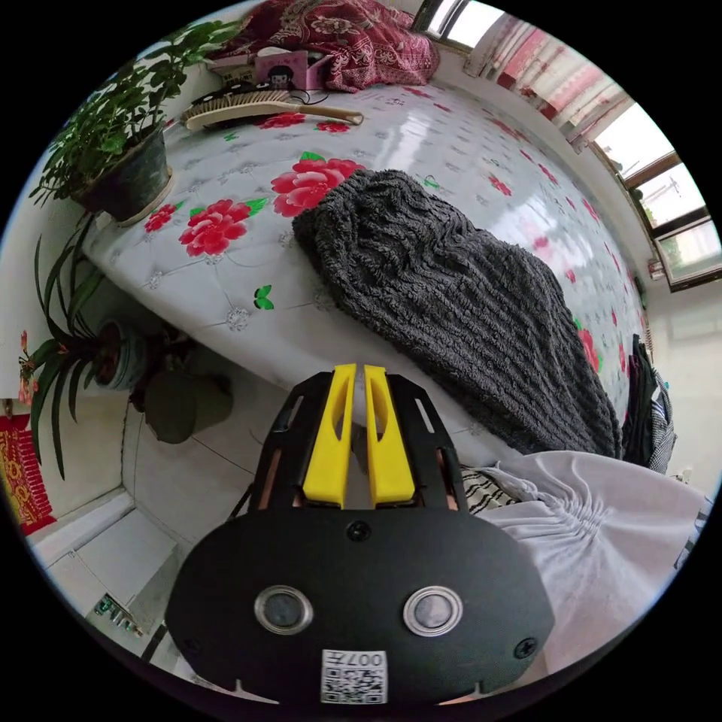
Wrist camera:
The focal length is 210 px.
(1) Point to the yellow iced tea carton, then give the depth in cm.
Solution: not found
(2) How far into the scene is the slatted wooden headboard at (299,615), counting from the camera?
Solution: no slatted wooden headboard in view
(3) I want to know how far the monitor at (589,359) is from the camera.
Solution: no monitor in view
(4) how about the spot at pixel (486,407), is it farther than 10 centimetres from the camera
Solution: yes
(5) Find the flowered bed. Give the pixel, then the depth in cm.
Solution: (226,293), 26.9 centimetres
